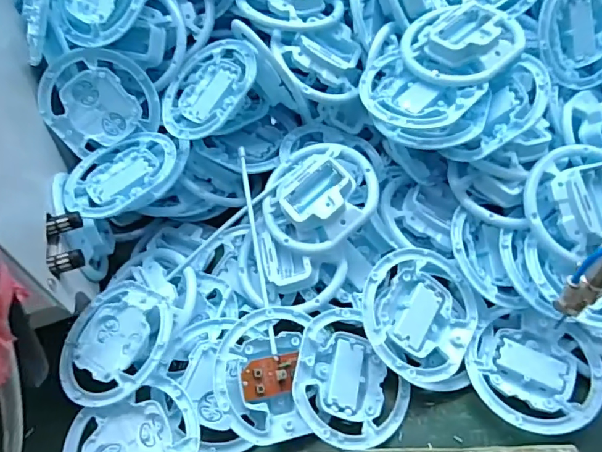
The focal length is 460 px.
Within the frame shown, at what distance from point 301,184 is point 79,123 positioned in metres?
0.226

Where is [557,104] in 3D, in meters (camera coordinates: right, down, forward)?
(0.236, -0.112, 0.418)

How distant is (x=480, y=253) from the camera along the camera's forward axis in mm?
412

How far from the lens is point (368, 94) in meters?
0.401

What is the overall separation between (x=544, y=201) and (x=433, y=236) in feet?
0.317

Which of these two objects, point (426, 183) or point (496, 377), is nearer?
point (496, 377)

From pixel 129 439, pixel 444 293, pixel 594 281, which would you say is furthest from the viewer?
pixel 444 293

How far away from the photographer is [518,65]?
391mm

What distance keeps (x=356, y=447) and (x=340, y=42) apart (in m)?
0.359

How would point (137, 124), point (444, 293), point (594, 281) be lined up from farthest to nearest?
1. point (137, 124)
2. point (444, 293)
3. point (594, 281)

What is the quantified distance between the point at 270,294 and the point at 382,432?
143 millimetres

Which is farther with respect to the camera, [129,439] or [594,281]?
[129,439]

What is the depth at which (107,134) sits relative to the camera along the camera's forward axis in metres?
0.454

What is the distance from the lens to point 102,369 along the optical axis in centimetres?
36.8

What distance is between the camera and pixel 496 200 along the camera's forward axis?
1.320 feet

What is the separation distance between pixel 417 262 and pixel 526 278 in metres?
0.090

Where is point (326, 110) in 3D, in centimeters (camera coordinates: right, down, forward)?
(2.7, -12.0, 48.1)

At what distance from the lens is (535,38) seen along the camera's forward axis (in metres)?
0.412

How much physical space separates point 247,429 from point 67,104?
332 mm

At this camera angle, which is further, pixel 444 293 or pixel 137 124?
pixel 137 124

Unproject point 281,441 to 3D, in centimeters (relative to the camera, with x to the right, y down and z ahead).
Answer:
(-1.5, 16.3, 35.1)

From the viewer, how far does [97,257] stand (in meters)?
0.435

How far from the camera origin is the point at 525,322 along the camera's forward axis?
39.5 cm
